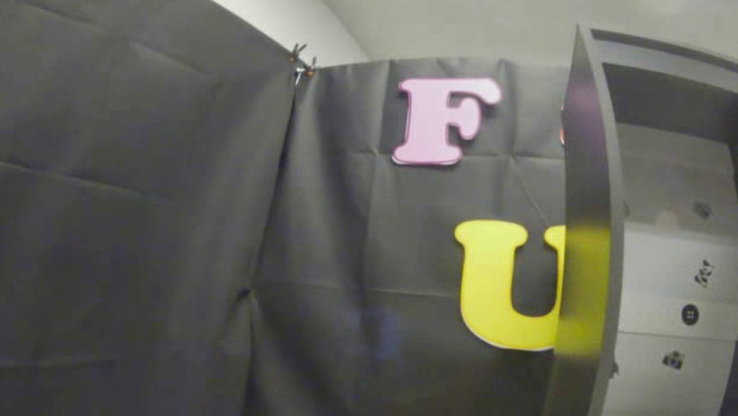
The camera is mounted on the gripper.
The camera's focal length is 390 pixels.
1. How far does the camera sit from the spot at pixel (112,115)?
Around 0.737 m.
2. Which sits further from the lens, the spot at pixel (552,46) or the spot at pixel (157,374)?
The spot at pixel (552,46).
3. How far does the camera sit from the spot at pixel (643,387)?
Around 0.498 m.
